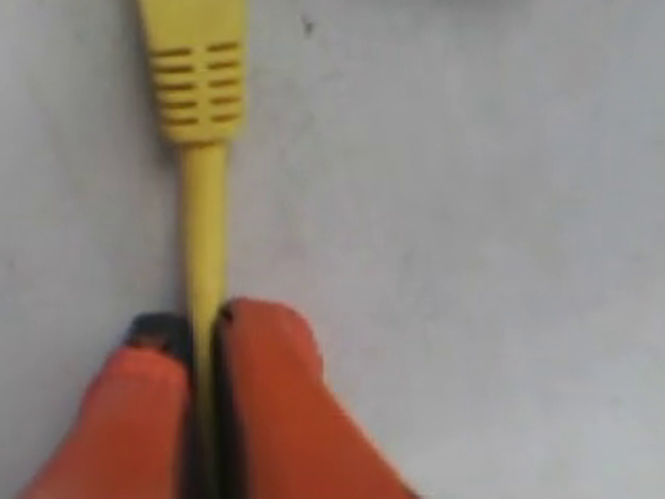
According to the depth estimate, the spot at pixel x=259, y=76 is five inches from the camera.
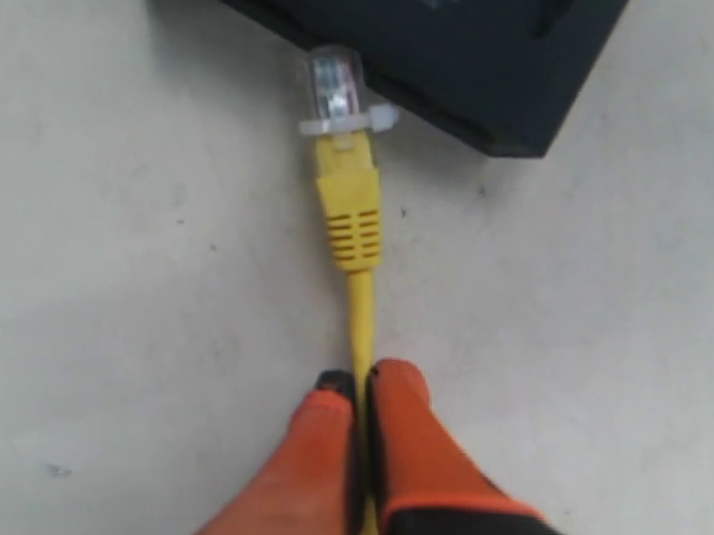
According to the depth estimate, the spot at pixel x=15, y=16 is four inches from the camera.
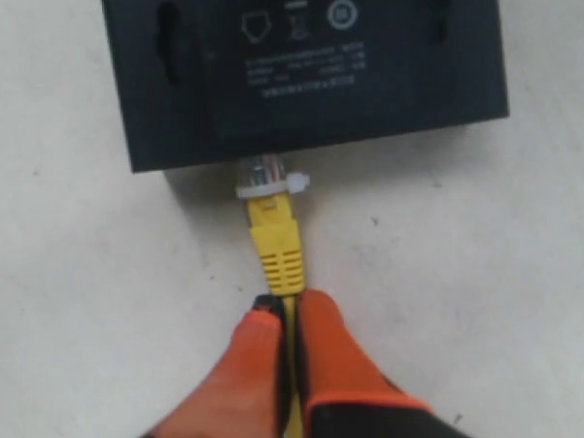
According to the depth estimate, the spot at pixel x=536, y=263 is five inches from the camera.
